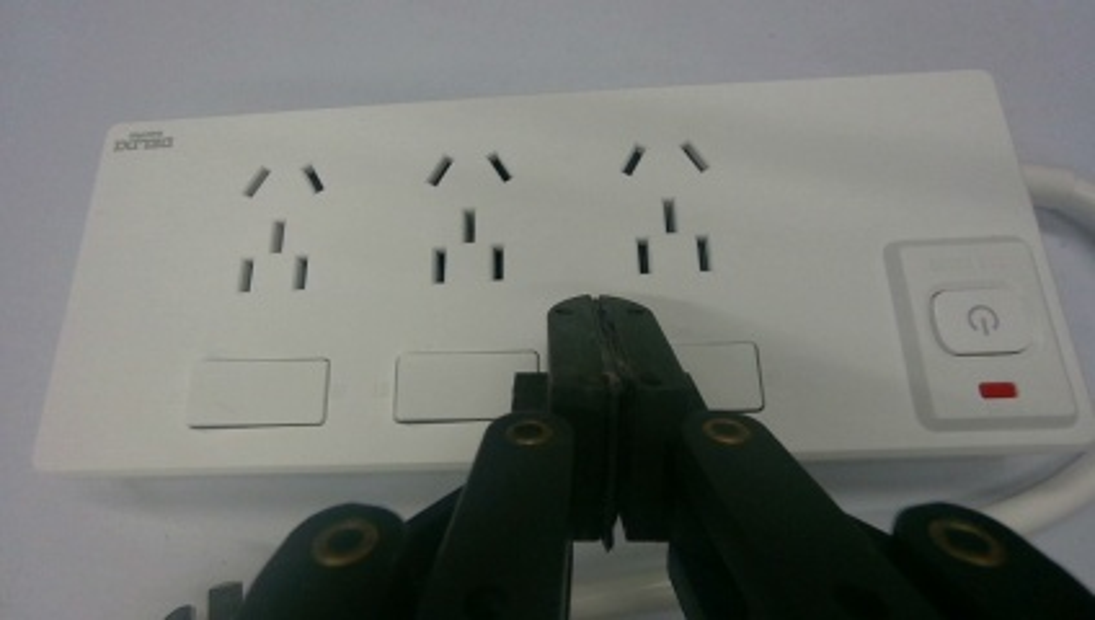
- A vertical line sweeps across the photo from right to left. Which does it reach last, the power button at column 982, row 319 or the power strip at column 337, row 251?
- the power strip
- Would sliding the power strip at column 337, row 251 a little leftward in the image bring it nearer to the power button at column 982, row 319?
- no
